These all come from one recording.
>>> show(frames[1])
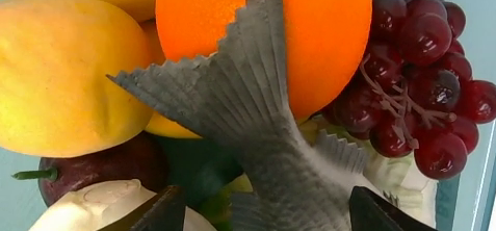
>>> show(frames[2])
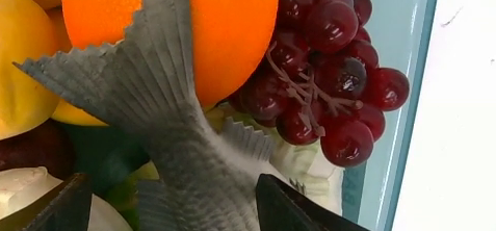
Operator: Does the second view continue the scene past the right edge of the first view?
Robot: yes
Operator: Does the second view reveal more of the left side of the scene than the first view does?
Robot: no
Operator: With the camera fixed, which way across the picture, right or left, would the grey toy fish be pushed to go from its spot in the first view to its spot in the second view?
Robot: left
